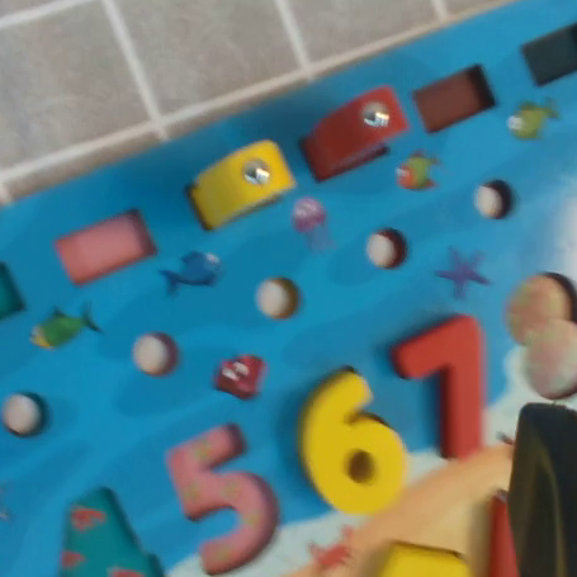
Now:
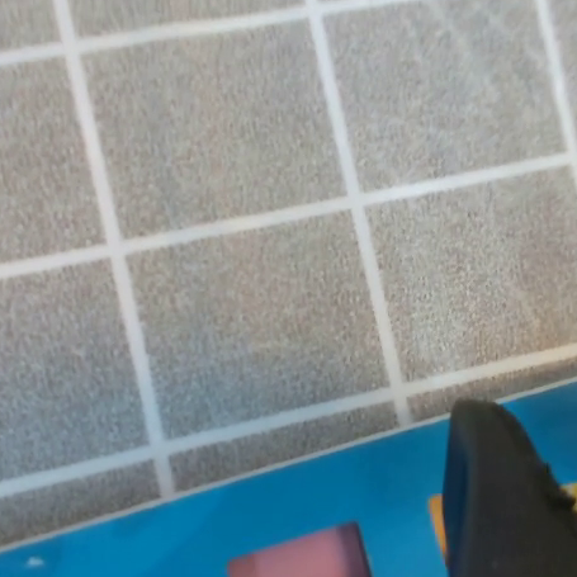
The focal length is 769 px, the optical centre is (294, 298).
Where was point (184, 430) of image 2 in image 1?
[10, 163]
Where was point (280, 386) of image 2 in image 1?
[73, 127]
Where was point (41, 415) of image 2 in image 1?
out of view
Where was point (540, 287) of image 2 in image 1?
[247, 39]
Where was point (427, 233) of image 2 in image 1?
[162, 9]
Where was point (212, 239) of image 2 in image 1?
[6, 29]
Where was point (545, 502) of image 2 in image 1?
on the gripper
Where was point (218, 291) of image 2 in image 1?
[17, 65]
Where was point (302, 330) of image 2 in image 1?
[82, 87]
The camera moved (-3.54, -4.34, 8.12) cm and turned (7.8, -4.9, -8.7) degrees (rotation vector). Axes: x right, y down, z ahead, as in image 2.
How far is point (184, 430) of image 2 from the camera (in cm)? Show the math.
In image 1: (10, 163)
Lens distortion: small
With the camera's turn undone = (10, 163) rotated by (-7.8, 4.9, 8.7) degrees = (101, 236)
Shift in y = 236 - 430 = -194 px
Pixels from centre = 236 - 298 = -62 px
Depth = (focal length * move down - pixels from centre * move ahead) / shift = (769 * (-4.34) - (-62) * 8.12) / (-194) = (-3337.46 - (-503.44)) / (-194) = -2834.02 / (-194) = 14.6 cm
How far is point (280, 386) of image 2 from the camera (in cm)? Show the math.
In image 1: (73, 127)
Lens distortion: small
With the camera's turn undone = (73, 127) rotated by (-7.8, 4.9, 8.7) degrees = (166, 211)
Shift in y = 211 - 386 = -175 px
Pixels from centre = 211 - 298 = -87 px
Depth = (focal length * move down - pixels from centre * move ahead) / shift = (769 * (-4.34) - (-87) * 8.12) / (-175) = (-3337.46 - (-706.44)) / (-175) = -2631.02 / (-175) = 15.0 cm
